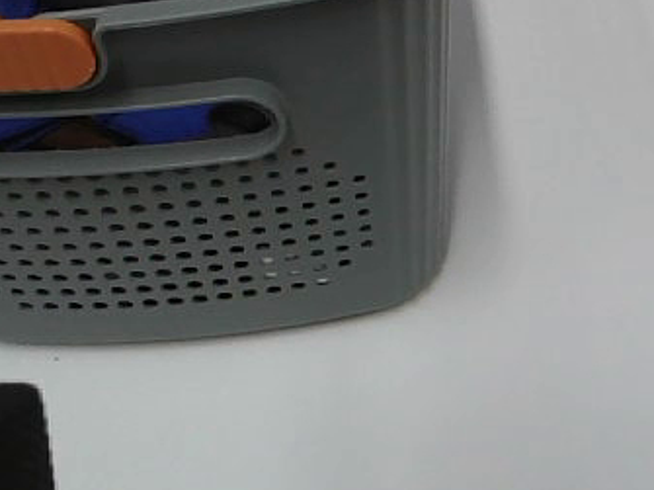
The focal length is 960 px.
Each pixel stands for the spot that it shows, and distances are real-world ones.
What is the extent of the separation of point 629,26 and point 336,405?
0.30 m

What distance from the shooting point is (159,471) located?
1.330 feet

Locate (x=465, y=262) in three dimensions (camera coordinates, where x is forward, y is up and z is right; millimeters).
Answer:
(454, -9, 66)

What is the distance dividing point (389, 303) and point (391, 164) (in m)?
0.09

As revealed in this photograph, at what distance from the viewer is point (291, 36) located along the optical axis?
0.30m

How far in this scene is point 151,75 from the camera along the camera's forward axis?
306mm

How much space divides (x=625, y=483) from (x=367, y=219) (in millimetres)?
145

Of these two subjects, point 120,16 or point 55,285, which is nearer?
point 120,16

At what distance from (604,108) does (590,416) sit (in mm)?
190

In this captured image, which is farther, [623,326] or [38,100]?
[623,326]

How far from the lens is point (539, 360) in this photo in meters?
0.41

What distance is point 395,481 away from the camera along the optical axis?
389 mm

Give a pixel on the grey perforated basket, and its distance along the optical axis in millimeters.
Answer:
(184, 209), 364 millimeters

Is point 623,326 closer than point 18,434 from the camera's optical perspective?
No

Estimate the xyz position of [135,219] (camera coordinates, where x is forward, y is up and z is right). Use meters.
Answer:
(0.367, 0.010, -0.070)

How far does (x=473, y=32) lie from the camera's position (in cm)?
56.3

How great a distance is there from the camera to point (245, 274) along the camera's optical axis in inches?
15.81

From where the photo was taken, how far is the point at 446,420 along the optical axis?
1.321 feet
